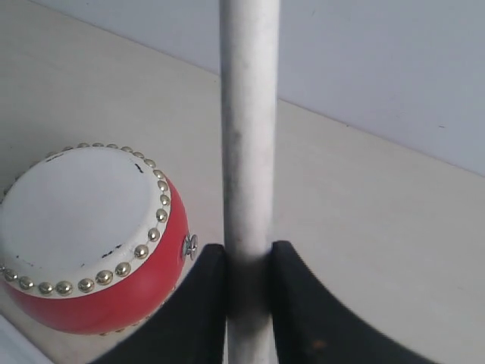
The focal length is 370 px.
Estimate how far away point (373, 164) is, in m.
0.426
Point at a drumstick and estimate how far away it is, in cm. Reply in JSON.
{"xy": [250, 22], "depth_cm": 8.0}
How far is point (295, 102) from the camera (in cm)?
48.4
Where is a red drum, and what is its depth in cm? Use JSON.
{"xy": [96, 240], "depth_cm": 23.4}
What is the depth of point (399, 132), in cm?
43.3
